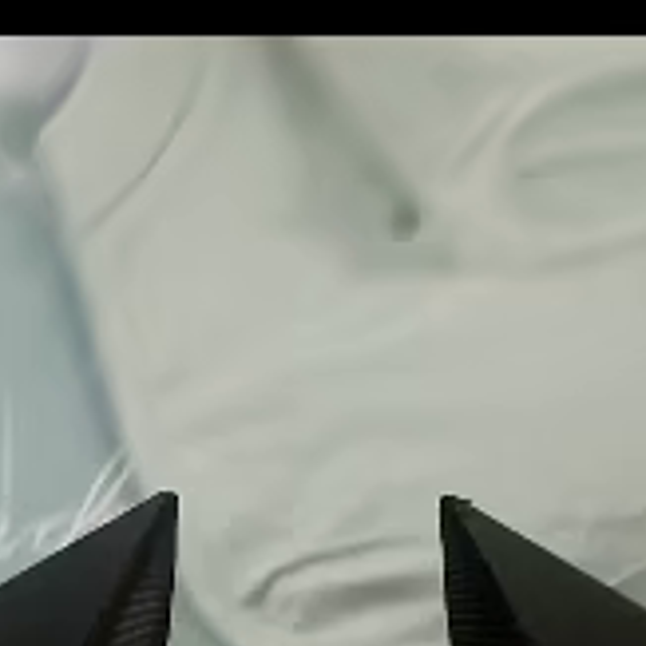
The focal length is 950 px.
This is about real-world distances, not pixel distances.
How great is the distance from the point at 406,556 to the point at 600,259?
12.7 cm

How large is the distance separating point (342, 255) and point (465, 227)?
1.37 inches

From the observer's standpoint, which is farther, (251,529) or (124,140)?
(251,529)

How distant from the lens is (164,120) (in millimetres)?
213

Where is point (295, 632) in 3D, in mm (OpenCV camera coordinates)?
(-10, 114, 343)

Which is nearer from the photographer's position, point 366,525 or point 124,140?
point 124,140

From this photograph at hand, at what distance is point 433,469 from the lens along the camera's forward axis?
0.313 metres

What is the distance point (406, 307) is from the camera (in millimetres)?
268

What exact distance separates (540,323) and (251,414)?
91 millimetres

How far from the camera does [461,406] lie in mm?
299

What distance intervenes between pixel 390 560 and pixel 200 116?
7.24 inches

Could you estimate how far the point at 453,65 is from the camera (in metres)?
0.228

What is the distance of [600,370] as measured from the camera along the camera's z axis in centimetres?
31.0

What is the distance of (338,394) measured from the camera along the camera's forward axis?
279 mm

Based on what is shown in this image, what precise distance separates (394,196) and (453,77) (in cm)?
3.3

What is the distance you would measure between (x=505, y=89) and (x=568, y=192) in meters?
0.040

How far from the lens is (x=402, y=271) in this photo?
0.260 metres

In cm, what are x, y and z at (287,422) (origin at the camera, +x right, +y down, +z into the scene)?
(-1.0, 2.9, 27.9)

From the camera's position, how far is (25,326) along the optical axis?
0.233m

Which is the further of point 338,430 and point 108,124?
point 338,430

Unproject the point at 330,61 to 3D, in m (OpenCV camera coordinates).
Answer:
(0.002, -0.059, 0.218)
